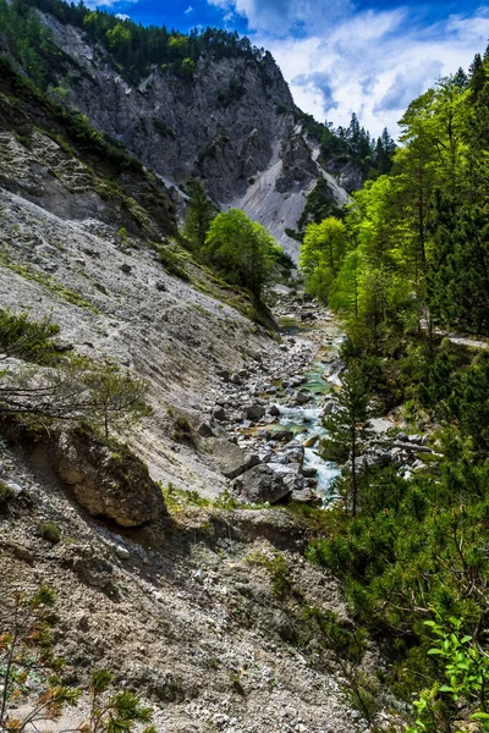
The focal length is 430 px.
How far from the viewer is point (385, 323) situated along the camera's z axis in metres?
28.5

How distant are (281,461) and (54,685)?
1353 cm

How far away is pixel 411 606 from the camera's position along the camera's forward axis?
5734 millimetres

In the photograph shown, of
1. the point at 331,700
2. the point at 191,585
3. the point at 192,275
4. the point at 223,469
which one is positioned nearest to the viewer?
the point at 331,700

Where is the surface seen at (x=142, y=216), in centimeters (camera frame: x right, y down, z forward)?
(-1119, -1641, 4744)

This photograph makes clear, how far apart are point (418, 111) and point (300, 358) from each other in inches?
746

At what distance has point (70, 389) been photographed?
27.8 feet

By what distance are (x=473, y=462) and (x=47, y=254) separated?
28.4 m

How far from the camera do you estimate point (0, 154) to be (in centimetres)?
3728

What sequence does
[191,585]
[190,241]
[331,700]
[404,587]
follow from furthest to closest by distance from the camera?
1. [190,241]
2. [191,585]
3. [331,700]
4. [404,587]

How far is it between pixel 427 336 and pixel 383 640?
19.6 metres

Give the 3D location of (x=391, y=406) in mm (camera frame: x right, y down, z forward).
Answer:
(8222, 2217, 24156)

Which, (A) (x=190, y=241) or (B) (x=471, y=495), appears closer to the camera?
(B) (x=471, y=495)

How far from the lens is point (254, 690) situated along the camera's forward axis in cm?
691

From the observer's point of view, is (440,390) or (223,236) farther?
(223,236)

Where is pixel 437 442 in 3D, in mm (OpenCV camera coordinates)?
(8160, 3238, 18344)

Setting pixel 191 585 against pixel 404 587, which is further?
pixel 191 585

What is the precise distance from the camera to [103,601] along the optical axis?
23.1 feet

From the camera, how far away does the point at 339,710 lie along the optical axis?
7.12 m

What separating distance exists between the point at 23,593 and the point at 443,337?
74.6ft

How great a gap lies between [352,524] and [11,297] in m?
19.9

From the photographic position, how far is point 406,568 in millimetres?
6438

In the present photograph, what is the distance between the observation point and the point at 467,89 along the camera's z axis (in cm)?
2420
